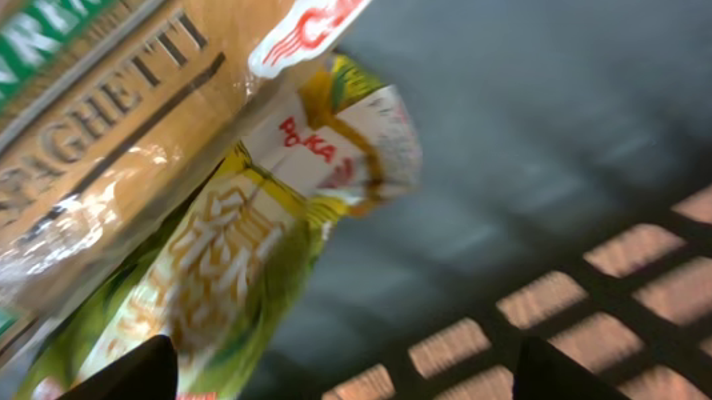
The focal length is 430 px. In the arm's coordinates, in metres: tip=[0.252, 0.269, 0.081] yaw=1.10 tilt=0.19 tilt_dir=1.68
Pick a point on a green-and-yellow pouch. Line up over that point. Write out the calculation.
Green-and-yellow pouch: at (246, 251)
Going straight down, the gripper lands at: (305, 234)
Error right in the image ≈ -0.018 m
Error up in the image ≈ 0.022 m (measured in the arm's xy plane; from this camera angle, the point appears below the landing spot)
Image right, in the arm's axes = (cos(yaw), sin(yaw)) = (cos(1.10), sin(1.10)) = (0.454, 0.891)
Image up, in the arm's axes = (-sin(yaw), cos(yaw)) = (-0.891, 0.454)
Move = error right · image right + error up · image up = -0.018 · (0.454, 0.891) + 0.022 · (-0.891, 0.454) = (-0.028, -0.006) m
New position = tip + move = (0.252, 0.269) + (-0.028, -0.006) = (0.224, 0.263) m
Length of the move = √((-0.028)² + (-0.006)²) = 0.029 m
Lined up already (within 0.02 m)? 0.029 ≥ 0.02, so no
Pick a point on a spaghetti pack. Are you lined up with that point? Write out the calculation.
Spaghetti pack: at (59, 126)
Going straight down, the gripper lands at: (305, 234)
Error right in the image ≈ -0.052 m
Error up in the image ≈ 0.050 m
Image right, in the arm's axes = (cos(yaw), sin(yaw)) = (cos(1.10), sin(1.10)) = (0.454, 0.891)
Image up, in the arm's axes = (-sin(yaw), cos(yaw)) = (-0.891, 0.454)
Move = error right · image right + error up · image up = -0.052 · (0.454, 0.891) + 0.050 · (-0.891, 0.454) = (-0.068, -0.024) m
New position = tip + move = (0.252, 0.269) + (-0.068, -0.024) = (0.184, 0.245) m
Length of the move = √((-0.068)² + (-0.024)²) = 0.072 m
Lined up (within 0.02 m)? 0.072 ≥ 0.02, so no
